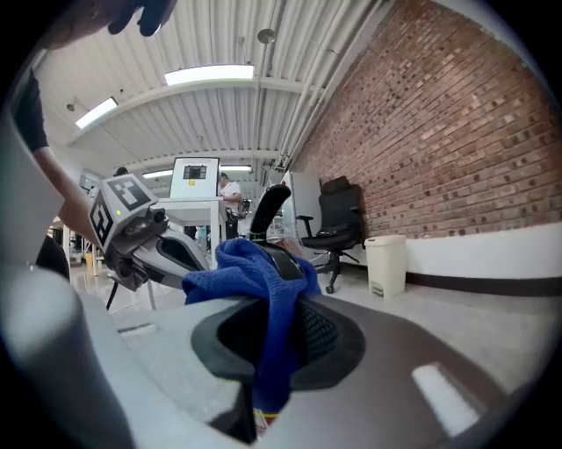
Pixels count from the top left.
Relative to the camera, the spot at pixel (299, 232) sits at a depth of 74.3 inches.
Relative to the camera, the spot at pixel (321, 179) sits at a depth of 84.9 inches.
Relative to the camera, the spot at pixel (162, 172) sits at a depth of 111.9 inches.
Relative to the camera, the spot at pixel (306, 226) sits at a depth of 56.0 inches.
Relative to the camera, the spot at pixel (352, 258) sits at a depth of 46.4 inches.
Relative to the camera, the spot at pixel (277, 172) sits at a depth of 154.4 inches.
